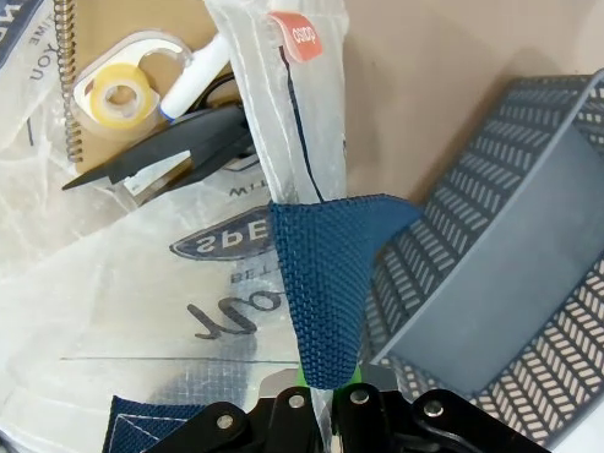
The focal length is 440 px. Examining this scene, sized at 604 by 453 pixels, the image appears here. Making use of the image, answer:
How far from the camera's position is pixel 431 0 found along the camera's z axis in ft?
1.06

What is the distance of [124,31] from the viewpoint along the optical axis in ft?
1.04

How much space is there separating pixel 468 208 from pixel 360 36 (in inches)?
6.28

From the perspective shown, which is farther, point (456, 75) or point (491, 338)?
point (491, 338)

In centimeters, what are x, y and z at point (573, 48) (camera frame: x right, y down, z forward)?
(25.4, -16.7, 33.6)

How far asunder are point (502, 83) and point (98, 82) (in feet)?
1.11

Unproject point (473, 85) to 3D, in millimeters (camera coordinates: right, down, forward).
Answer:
(146, -121, 346)

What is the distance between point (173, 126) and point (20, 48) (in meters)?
0.18

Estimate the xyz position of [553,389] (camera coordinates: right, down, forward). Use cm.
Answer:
(24.7, 15.6, 36.4)

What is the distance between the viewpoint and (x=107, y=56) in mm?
321

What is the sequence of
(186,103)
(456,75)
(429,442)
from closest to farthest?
(429,442) → (186,103) → (456,75)

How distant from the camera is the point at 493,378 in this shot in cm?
44.9

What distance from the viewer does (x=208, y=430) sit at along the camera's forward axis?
0.09 m

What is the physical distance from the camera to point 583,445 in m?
0.49

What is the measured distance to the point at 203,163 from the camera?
11.41 inches

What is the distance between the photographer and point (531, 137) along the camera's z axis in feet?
0.85

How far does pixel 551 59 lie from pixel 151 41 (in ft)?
1.14

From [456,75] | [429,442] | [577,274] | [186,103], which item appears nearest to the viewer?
[429,442]

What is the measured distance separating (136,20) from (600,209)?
18.63 inches

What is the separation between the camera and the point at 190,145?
0.938 feet

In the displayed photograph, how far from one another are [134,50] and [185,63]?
0.04 m

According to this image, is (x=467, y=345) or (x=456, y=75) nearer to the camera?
(x=456, y=75)

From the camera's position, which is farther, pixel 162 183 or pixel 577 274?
pixel 577 274
